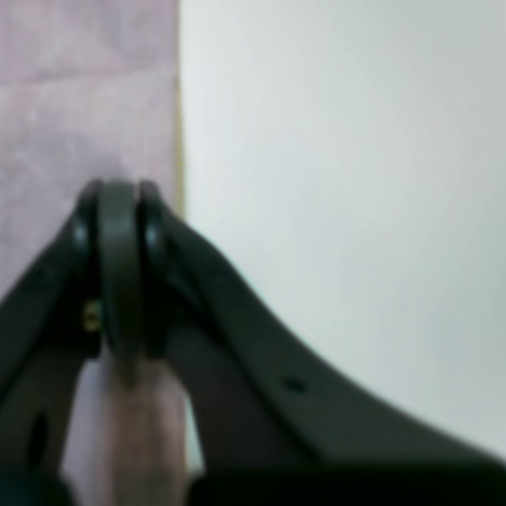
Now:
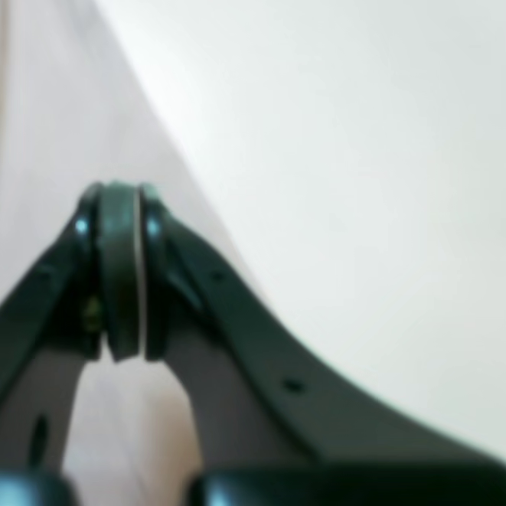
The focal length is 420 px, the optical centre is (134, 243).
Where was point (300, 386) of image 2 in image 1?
on the gripper
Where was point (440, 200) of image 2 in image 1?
out of view
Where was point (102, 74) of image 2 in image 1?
hidden
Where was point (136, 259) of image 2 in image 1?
moved
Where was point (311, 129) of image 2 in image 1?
[448, 314]
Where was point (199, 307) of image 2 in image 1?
on the gripper
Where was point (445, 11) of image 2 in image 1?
out of view
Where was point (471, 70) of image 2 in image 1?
out of view
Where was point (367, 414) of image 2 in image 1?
on the gripper
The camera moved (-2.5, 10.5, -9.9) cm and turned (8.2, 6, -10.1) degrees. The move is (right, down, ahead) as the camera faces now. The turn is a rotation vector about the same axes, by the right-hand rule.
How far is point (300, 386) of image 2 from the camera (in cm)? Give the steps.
Match in image 1: it moves with the camera, so can't triangulate
Depth ≈ 5.8 cm
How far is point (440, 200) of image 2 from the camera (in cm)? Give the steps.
Match in image 1: out of view, so can't triangulate
Depth ≈ 20.6 cm
